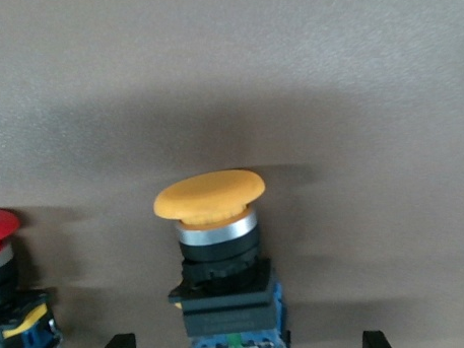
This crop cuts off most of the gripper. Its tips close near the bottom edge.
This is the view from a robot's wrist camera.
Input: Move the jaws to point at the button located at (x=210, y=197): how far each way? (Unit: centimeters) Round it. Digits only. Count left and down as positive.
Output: [1, -6]
